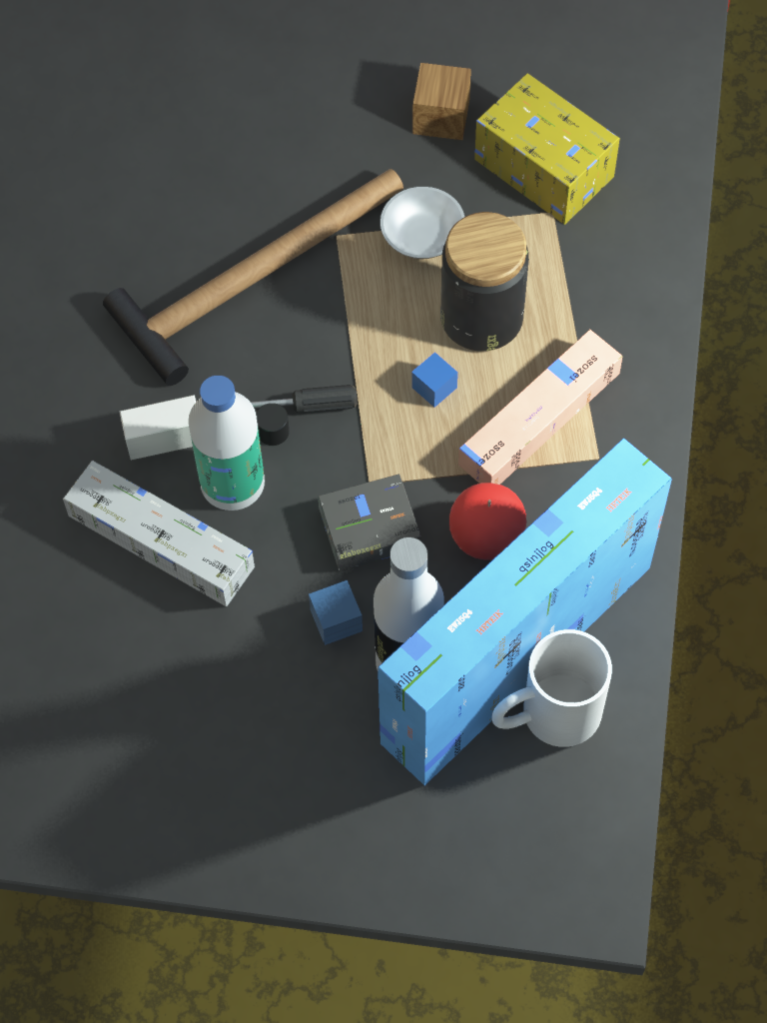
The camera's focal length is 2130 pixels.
Distance of the bowl at x=419, y=221 from the lens?
a: 2.1 m b: 4.0 m
a
Now find how far the jar at x=483, y=281 is from the spot at pixel x=407, y=489.
a: 0.2 m b: 0.1 m
a
Is the spot at pixel x=611, y=461 further back in the scene than the box at x=545, y=148?
a: No b: Yes
a
Camera distance of the jar at x=483, y=281?
a: 1.3 m b: 0.6 m c: 0.9 m d: 2.0 m
d
Compute the depth of the spot at pixel x=552, y=431 in camera coordinates.
a: 1.1 m b: 2.0 m
b
Guess how far the cylinder at x=273, y=424 is from the lens.
a: 2.0 m b: 4.2 m
a
Find out if the spot at pixel x=171, y=328 is farther than 3 m from the camera
a: No b: Yes
a
